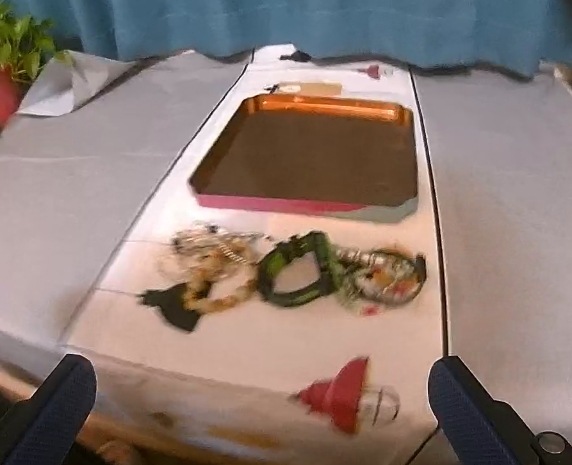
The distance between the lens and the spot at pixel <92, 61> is 692 millimetres.
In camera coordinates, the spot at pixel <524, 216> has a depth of 374 millimetres.
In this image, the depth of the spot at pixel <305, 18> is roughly 652 millimetres.
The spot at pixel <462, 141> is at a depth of 487 millimetres.
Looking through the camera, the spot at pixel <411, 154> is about 474 millimetres away.
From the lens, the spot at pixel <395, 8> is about 591 millimetres away.
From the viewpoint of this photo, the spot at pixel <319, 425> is 267 millimetres away.
